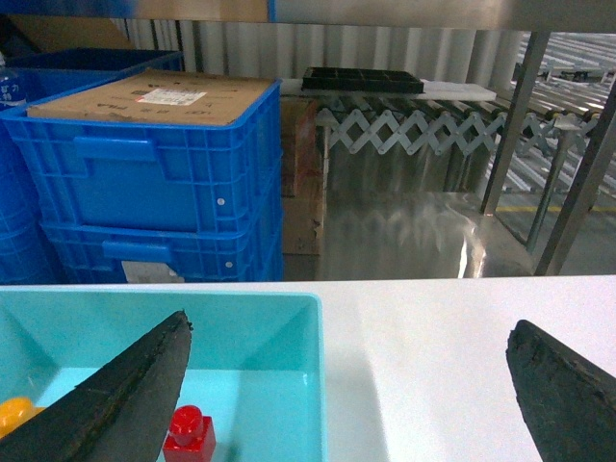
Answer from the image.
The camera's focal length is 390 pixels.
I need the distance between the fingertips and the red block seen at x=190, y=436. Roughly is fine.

25 cm

